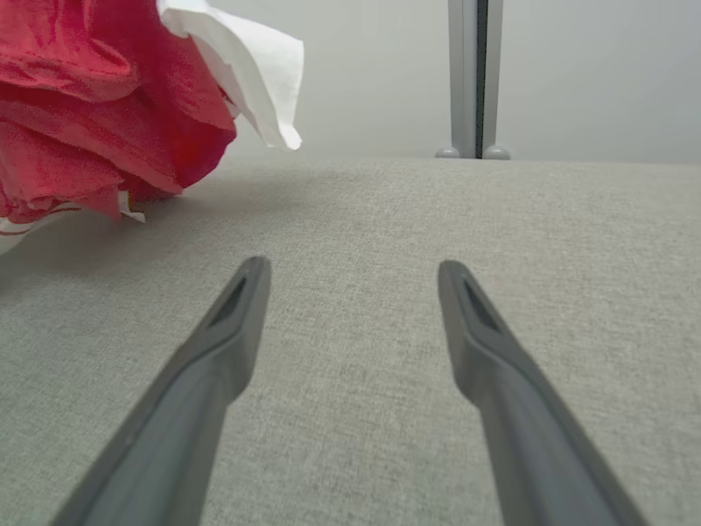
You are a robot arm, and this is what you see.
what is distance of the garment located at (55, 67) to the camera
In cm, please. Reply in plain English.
Depth: 20.8 cm.
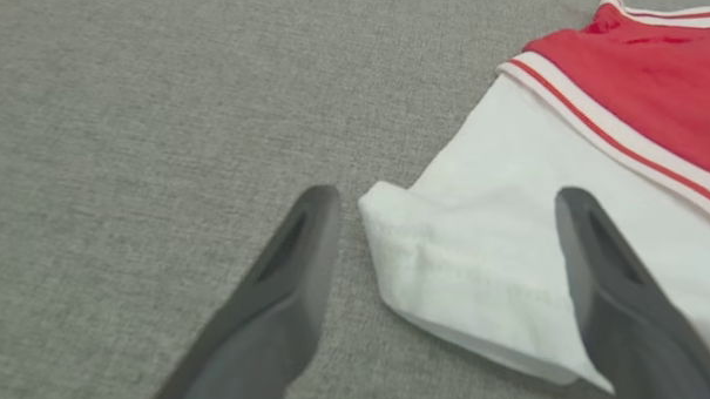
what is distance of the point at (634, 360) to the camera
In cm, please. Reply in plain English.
Depth: 6.9 cm.
